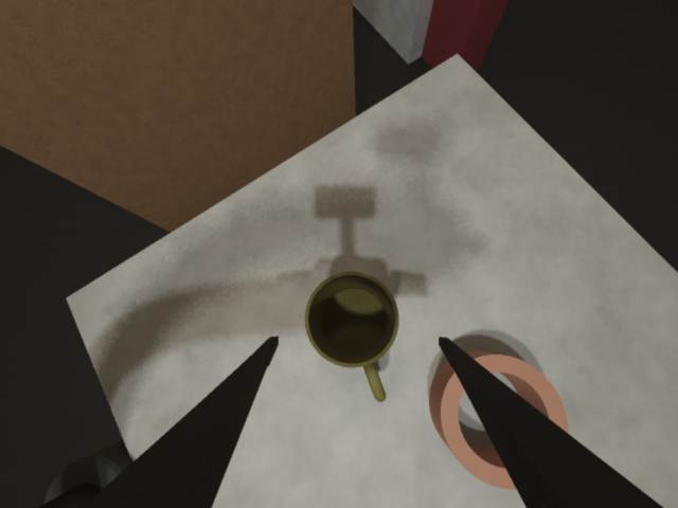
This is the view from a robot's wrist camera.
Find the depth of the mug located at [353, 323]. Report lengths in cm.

That's 33.5 cm.

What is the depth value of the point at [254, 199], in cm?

Estimated at 38.4 cm.

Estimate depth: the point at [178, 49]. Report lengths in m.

Roughly 0.473 m from the viewpoint.

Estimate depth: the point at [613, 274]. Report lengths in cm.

Close to 33.1 cm.

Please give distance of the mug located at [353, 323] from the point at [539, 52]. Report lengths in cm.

Looks like 160.1 cm.

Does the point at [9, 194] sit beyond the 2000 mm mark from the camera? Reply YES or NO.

NO

